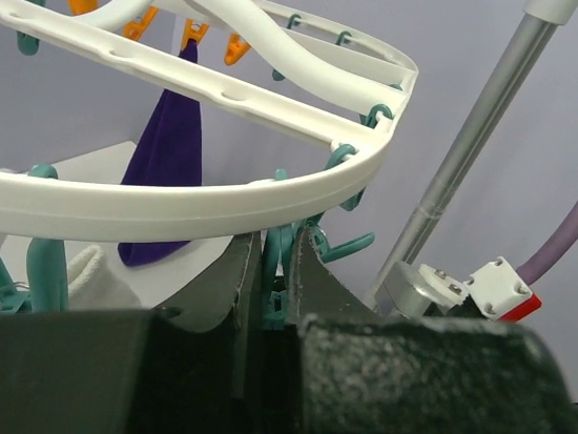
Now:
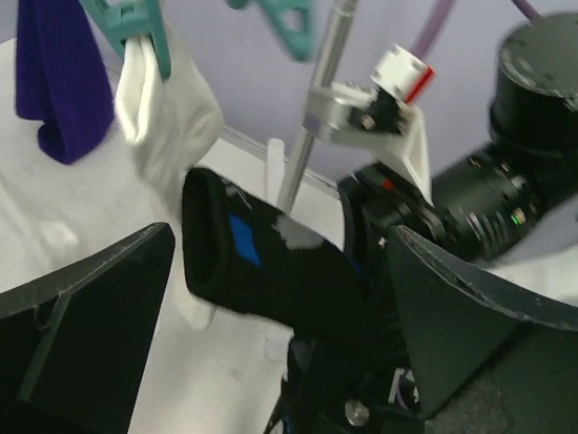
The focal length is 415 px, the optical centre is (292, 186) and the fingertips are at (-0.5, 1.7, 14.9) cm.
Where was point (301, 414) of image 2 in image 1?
out of view
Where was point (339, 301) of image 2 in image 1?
out of view
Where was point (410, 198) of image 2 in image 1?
out of view
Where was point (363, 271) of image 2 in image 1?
out of view
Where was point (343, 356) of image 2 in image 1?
out of view
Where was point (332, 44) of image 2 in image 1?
[412, 239]
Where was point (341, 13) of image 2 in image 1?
[426, 214]
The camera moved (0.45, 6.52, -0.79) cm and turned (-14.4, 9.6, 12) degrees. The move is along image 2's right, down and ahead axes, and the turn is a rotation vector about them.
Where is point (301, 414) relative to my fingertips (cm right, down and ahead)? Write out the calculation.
In image 1: out of view, so can't triangulate
Estimated depth ≈ 26.6 cm
Right of the camera ≈ 0.6 cm
Down from the camera ≈ 14.8 cm
Offset = (right, down, depth) - fingertips = (0.6, 14.8, 26.6) - (-0.5, 1.7, 14.9) = (1.1, 13.1, 11.7) cm
Is that point where the fingertips would close? no
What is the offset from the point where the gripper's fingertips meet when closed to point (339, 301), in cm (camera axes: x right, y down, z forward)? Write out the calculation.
In image 1: out of view, so can't triangulate
Estimated depth ≈ 21.8 cm
Right of the camera = (x - centre x) × depth / focal length = (339 - 292) × 21.8 / 415 = 2.5 cm
Down from the camera = (y - centre y) × depth / focal length = (301 - 186) × 21.8 / 415 = 6.0 cm
Offset = (right, down, depth) - fingertips = (2.5, 6.0, 21.8) - (-0.5, 1.7, 14.9) = (3.0, 4.3, 6.9) cm
Is that point where the fingertips would close? no
